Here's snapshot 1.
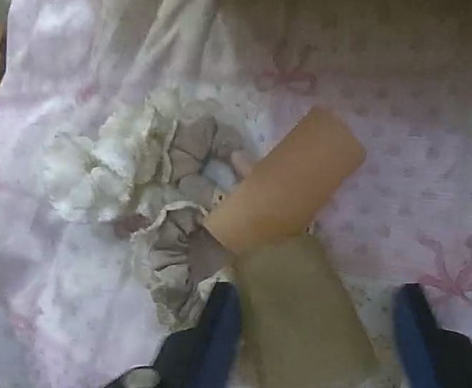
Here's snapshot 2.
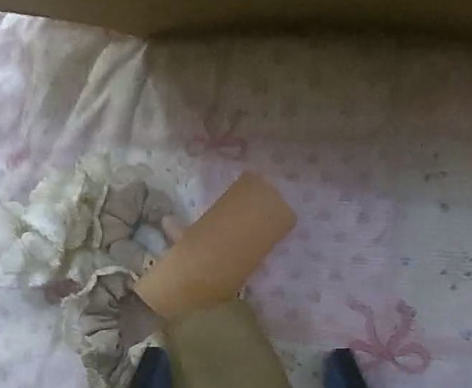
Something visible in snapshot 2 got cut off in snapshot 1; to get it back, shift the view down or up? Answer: up
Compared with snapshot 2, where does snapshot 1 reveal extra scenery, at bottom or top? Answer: bottom
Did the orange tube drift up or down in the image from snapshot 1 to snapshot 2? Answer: down
